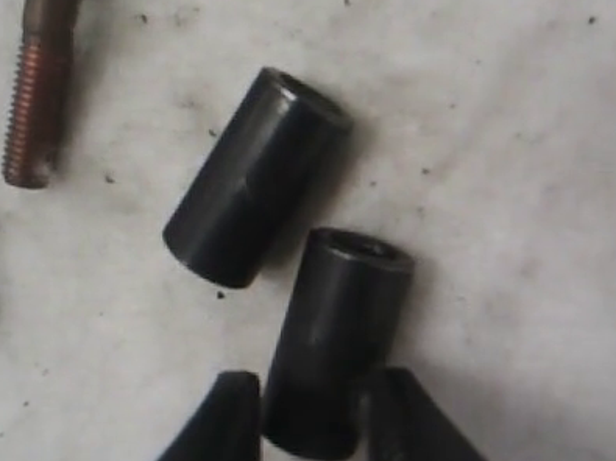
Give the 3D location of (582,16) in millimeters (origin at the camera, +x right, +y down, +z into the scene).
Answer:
(41, -32, 113)

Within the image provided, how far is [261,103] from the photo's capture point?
118 millimetres

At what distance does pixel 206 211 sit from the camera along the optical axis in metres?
0.122

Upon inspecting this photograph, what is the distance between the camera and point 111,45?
0.462 ft

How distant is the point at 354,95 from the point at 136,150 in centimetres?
4.3

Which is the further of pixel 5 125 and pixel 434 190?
pixel 5 125

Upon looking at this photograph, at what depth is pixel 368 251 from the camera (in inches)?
4.69

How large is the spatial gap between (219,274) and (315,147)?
2.6 cm

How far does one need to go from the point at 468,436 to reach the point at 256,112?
6.3 centimetres

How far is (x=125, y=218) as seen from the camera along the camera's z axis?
14.4 cm

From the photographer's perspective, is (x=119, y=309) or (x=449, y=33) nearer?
(x=449, y=33)

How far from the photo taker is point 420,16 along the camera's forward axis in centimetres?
12.1

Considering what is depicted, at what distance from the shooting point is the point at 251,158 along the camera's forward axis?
119 mm

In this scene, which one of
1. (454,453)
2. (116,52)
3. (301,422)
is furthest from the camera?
(116,52)

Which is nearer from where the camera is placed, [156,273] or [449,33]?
[449,33]

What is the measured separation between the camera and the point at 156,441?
146 mm

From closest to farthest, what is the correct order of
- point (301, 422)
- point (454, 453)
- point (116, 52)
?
point (454, 453) → point (301, 422) → point (116, 52)

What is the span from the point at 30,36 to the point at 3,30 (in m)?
0.016

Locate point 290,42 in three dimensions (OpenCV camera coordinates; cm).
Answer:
(-0.3, -3.2, 12.9)

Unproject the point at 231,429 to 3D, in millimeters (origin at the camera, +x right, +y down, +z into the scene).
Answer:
(-10, 25, 96)

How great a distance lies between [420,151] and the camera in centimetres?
12.4
